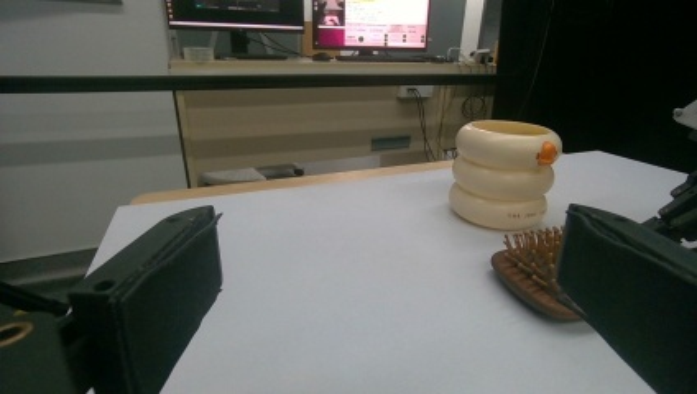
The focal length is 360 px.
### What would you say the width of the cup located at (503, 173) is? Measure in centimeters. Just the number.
9.9

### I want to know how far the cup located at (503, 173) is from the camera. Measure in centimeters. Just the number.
34.5

